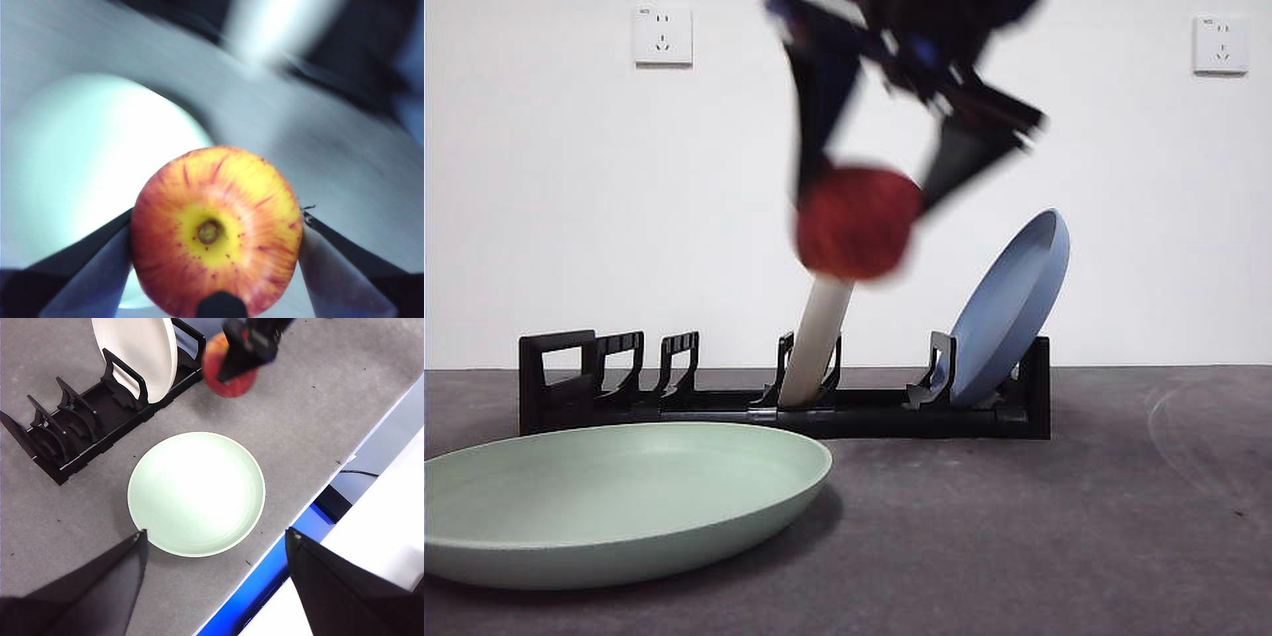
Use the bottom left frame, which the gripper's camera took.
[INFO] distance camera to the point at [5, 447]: 505 mm.
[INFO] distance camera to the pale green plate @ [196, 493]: 457 mm.
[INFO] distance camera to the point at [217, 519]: 435 mm.
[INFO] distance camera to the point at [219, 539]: 420 mm.
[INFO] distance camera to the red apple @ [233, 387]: 464 mm.
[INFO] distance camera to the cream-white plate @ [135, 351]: 498 mm.
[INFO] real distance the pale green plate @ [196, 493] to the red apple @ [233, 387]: 172 mm.
